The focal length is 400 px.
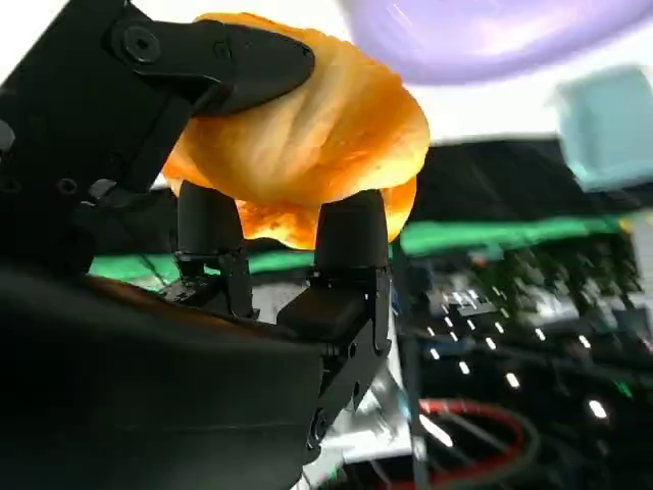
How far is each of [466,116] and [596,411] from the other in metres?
4.399

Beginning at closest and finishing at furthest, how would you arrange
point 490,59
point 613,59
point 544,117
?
point 490,59, point 613,59, point 544,117

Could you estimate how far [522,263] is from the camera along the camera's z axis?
3.802m

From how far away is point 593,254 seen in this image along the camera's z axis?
348.6 centimetres

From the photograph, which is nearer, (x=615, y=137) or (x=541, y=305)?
(x=615, y=137)

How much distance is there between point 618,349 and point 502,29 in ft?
15.294

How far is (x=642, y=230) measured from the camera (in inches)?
74.56

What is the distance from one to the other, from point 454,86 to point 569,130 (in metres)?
0.181

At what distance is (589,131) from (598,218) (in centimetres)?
65.1

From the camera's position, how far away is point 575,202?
0.877m

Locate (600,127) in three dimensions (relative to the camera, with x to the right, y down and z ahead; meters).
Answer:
(0.261, -0.116, 0.377)

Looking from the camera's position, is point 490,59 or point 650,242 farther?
point 650,242

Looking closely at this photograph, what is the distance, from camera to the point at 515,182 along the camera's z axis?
0.842 m

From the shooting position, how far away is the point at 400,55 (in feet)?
0.834

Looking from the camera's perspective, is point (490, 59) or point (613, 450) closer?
point (490, 59)

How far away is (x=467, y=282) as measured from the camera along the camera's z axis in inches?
159.90

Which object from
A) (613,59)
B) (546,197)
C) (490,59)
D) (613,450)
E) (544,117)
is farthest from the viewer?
(613,450)

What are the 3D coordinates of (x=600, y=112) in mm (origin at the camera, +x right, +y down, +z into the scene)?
(261, -130, 378)

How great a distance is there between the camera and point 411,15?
0.750ft

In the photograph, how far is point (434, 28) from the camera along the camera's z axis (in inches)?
9.58

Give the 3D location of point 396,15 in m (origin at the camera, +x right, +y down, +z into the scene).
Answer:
(0.039, -0.132, 0.224)

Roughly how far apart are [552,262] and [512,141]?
11.039 ft

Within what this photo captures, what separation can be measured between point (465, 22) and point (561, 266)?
3986 millimetres
